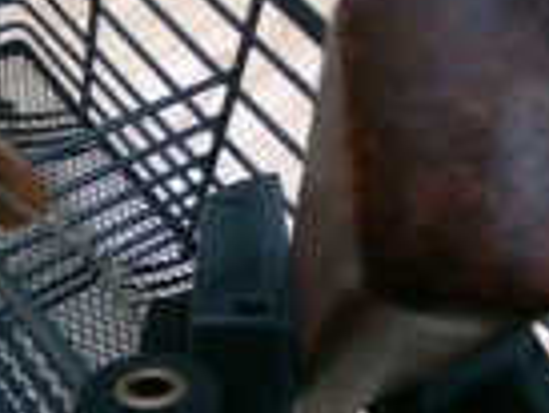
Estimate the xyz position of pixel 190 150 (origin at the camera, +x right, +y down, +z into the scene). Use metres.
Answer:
(-0.030, -0.020, 0.308)

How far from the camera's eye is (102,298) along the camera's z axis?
270 mm

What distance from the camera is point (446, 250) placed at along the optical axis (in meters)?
0.048

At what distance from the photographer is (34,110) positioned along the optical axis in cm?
30.8

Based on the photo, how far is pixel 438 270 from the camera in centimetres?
4.9

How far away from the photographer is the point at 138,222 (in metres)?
0.289

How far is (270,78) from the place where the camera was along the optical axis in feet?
1.158

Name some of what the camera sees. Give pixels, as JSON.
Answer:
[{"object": "wooden handle", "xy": [454, 146]}]

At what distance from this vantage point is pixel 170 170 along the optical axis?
1.006ft

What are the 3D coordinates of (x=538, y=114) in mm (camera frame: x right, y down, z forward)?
(15, -5, 49)

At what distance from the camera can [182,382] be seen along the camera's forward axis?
7.4 centimetres
